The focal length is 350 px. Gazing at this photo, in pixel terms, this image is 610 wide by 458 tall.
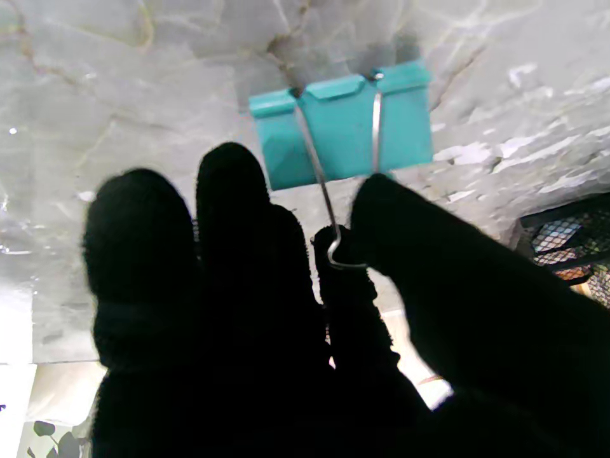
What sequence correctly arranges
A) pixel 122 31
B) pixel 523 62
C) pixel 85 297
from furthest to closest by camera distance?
pixel 85 297, pixel 523 62, pixel 122 31

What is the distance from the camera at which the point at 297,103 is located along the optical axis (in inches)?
4.05

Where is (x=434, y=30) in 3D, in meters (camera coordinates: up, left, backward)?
(0.051, -0.034, -0.088)

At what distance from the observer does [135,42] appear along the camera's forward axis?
0.269 feet

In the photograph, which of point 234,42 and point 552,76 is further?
point 552,76

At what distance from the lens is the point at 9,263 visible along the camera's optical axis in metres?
0.18

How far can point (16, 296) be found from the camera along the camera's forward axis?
9.09 inches

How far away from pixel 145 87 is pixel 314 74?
0.150 feet

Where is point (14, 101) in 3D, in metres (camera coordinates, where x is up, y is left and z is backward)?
(0.033, 0.074, -0.093)

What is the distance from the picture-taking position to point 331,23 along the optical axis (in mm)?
83

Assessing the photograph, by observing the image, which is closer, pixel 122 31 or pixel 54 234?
pixel 122 31

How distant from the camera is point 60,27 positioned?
0.251 ft

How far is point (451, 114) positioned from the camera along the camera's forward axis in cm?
11.9

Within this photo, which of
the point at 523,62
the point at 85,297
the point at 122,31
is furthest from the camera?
the point at 85,297

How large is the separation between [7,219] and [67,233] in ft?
0.07

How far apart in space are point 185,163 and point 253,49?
0.177ft

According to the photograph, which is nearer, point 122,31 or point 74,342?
point 122,31

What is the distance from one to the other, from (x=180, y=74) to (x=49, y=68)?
1.14 inches

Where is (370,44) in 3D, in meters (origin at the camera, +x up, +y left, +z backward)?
(0.048, -0.017, -0.089)

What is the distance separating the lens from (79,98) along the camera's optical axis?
0.09 meters

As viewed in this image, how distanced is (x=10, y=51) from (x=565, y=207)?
282 mm

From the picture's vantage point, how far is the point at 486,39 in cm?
9.2

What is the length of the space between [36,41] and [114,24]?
1.8 centimetres
